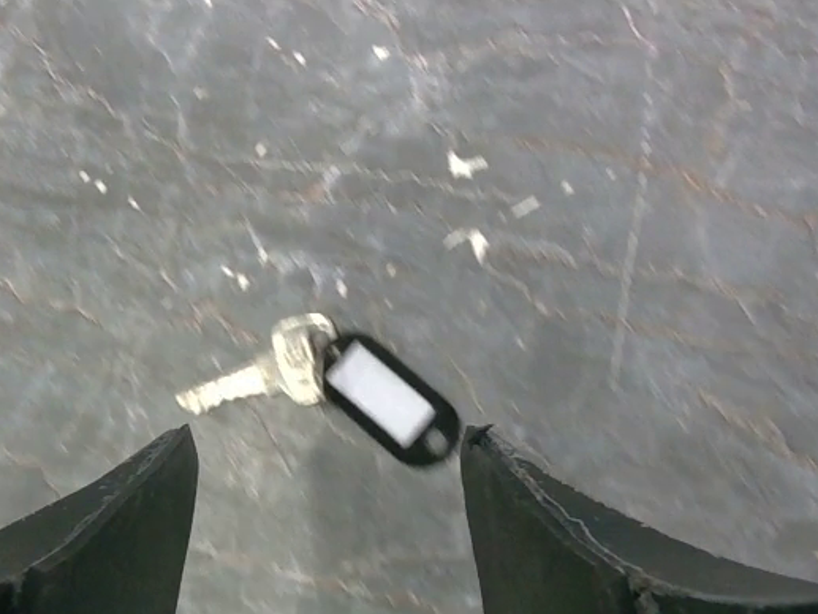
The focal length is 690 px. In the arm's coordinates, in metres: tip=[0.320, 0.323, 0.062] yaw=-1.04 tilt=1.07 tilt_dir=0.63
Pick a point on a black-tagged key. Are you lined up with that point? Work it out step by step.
Black-tagged key: pixel (401, 412)
Spot straight below the gripper: (359, 453)
Gap right in the image ≈ 0.012 m
Gap up in the image ≈ 0.011 m
Image right, in the arm's axes = (cos(yaw), sin(yaw)) = (cos(-1.04), sin(-1.04)) = (0.506, -0.862)
Image up, in the arm's axes = (-sin(yaw), cos(yaw)) = (0.862, 0.506)
Move = gap right × image right + gap up × image up = 0.012 × (0.506, -0.862) + 0.011 × (0.862, 0.506) = (0.016, -0.005) m
New position = tip + move = (0.320, 0.323) + (0.016, -0.005) = (0.336, 0.318) m
Distance to move = √(0.016² + (-0.005)²) = 0.017 m
Lined up (within 0.02 m)? 0.017 < 0.02, so yes
